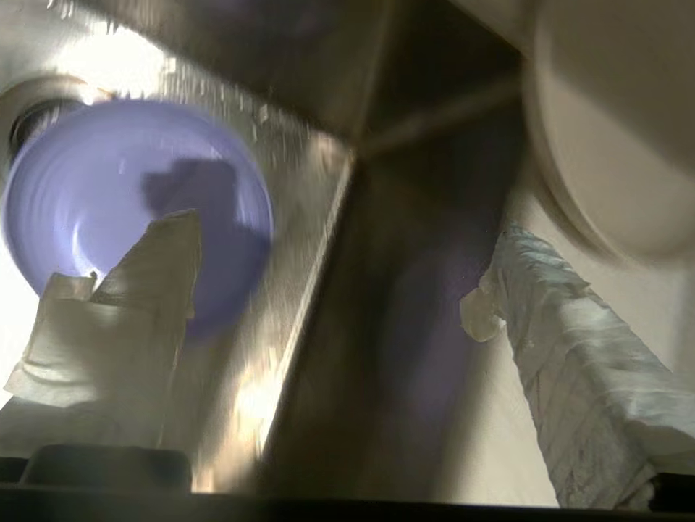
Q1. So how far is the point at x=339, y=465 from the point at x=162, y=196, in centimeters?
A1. 25.7

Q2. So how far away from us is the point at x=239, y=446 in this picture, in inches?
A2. 15.8

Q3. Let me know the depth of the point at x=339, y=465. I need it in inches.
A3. 13.5

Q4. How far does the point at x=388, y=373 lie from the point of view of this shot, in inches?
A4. 13.2

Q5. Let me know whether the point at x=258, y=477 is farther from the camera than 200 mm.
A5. Yes.

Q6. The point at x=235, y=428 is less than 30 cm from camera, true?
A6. No.

